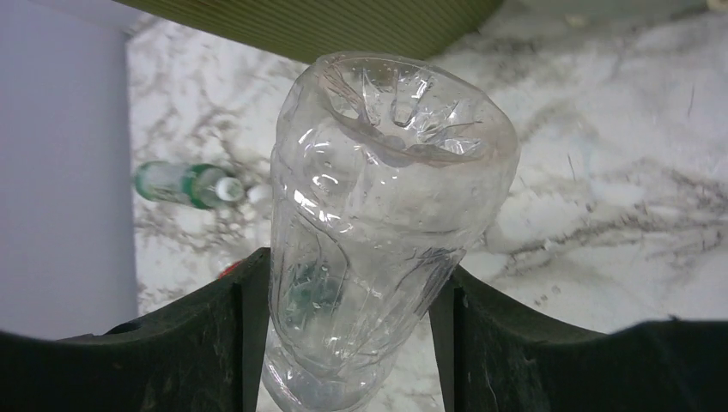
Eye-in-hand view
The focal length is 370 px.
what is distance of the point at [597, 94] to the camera 0.284 meters.
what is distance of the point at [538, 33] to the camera 0.307 meters.
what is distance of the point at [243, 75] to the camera 0.523 meters.
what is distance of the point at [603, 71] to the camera 0.281 meters.
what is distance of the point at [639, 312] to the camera 0.272 meters.
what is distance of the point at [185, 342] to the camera 0.073 meters.
